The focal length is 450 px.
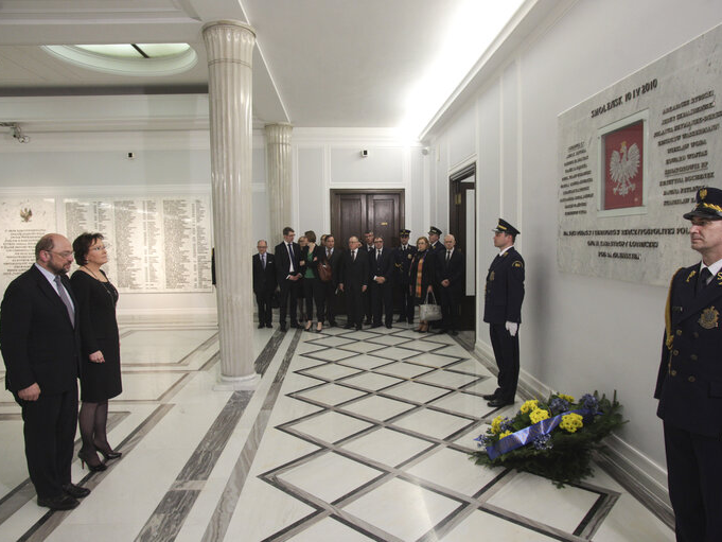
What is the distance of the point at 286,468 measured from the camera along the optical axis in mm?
2854

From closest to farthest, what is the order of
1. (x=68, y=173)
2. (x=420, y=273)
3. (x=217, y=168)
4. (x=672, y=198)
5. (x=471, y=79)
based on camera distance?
1. (x=672, y=198)
2. (x=217, y=168)
3. (x=471, y=79)
4. (x=420, y=273)
5. (x=68, y=173)

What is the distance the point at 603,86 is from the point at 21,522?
4309mm

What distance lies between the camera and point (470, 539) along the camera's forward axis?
7.04 feet

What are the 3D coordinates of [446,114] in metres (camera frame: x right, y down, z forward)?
(1.30, -2.37, 6.73)

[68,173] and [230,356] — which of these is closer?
[230,356]

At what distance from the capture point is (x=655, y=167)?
97.6 inches

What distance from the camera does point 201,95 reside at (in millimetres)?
7434

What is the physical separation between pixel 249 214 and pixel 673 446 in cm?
377

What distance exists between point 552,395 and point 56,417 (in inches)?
123

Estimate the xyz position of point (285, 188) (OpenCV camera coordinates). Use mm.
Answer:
(-1407, -1547, 8344)

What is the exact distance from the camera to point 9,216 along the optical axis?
27.8 ft

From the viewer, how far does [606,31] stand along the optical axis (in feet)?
9.57

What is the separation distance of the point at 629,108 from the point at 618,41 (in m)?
0.48

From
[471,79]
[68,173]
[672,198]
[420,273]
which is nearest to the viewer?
[672,198]

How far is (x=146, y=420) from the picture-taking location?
12.2ft

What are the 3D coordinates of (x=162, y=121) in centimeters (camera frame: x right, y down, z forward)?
(-338, -255, 761)

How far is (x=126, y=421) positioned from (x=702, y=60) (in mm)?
4501

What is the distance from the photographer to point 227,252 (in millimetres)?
4348

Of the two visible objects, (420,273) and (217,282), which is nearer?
(217,282)

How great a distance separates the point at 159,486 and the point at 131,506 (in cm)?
22

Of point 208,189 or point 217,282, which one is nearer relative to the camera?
point 217,282

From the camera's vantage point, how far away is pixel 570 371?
346cm
